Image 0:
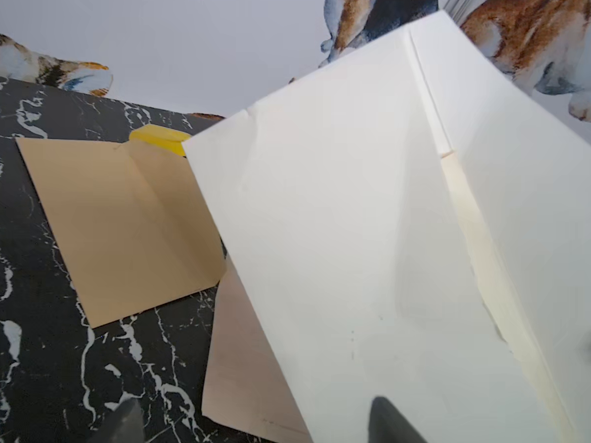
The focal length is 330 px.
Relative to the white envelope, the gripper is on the left.
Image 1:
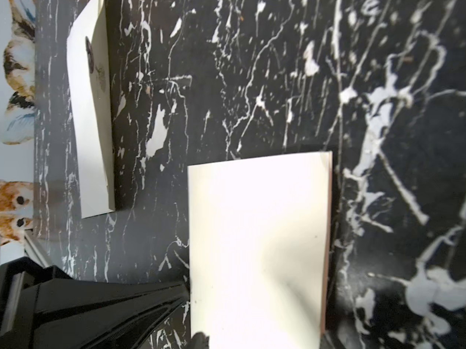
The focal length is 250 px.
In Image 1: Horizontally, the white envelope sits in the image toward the left.
